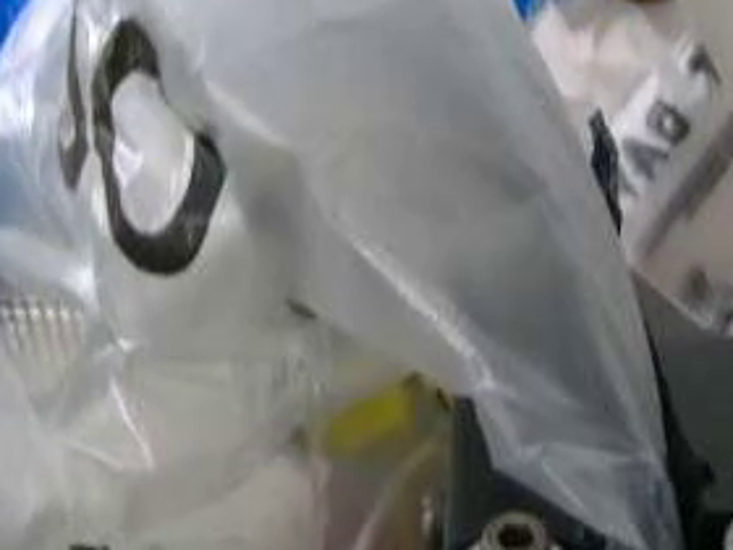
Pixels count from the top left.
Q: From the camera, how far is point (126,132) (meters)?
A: 0.143 meters
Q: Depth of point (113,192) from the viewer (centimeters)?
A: 14.6 centimeters
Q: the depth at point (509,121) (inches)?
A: 4.7 inches
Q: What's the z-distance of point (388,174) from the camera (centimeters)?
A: 11.8 centimeters
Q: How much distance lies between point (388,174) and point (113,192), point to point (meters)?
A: 0.052 meters
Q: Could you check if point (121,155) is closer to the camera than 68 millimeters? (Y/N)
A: N
